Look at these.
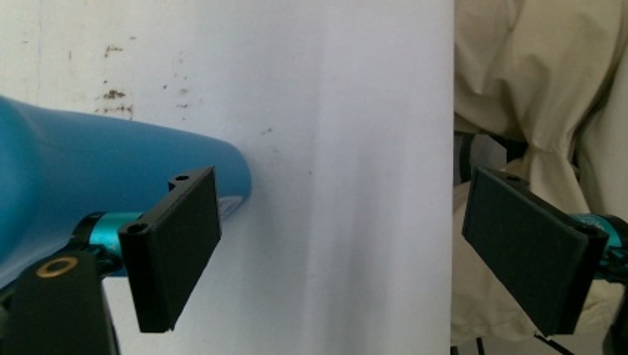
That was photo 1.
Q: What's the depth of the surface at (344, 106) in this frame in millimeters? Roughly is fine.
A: 214
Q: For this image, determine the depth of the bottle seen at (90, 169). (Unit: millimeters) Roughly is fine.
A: 76
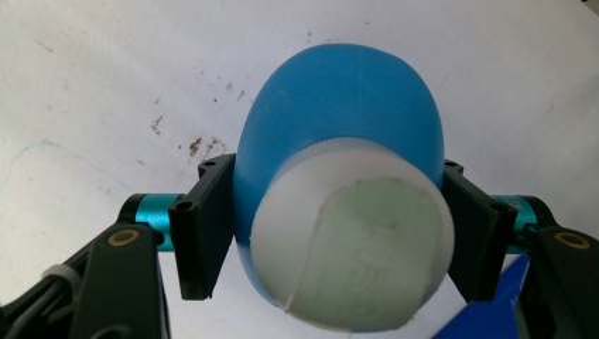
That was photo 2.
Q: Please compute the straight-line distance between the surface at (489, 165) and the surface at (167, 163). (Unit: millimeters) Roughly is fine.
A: 250
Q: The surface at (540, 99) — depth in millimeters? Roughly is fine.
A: 223
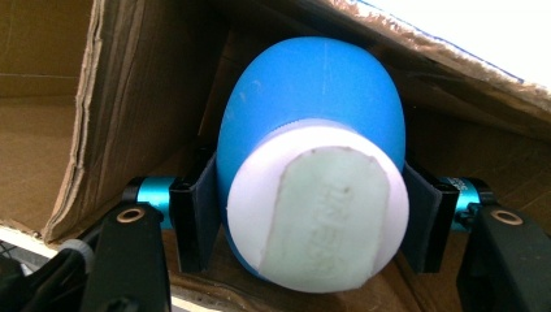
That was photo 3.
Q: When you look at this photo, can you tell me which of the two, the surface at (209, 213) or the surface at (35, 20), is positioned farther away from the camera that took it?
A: surface at (35, 20)
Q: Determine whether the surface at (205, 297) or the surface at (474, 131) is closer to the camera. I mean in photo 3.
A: surface at (205, 297)
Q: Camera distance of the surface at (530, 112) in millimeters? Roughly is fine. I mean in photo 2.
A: 225
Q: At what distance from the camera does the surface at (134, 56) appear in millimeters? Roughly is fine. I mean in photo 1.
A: 229
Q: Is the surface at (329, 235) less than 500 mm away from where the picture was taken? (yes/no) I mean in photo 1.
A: Yes.
